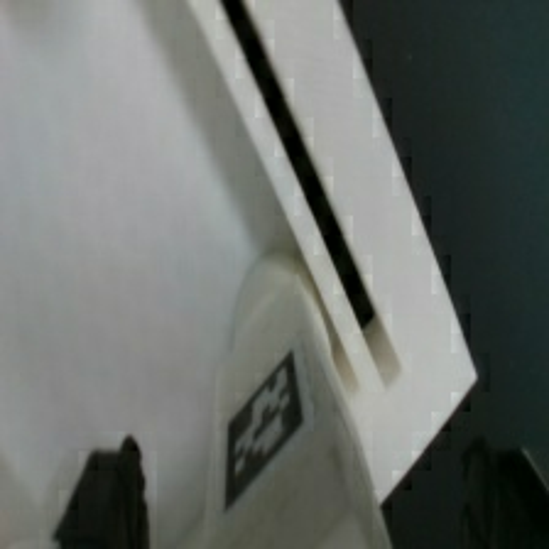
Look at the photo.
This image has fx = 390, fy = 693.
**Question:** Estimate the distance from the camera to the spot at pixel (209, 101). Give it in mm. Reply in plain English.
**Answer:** The camera sees the spot at pixel (209, 101) at a depth of 137 millimetres.

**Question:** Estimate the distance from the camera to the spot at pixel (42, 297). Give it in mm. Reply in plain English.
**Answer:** The camera sees the spot at pixel (42, 297) at a depth of 143 millimetres.

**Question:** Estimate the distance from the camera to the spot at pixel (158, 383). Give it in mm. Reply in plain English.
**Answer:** The camera sees the spot at pixel (158, 383) at a depth of 152 millimetres.

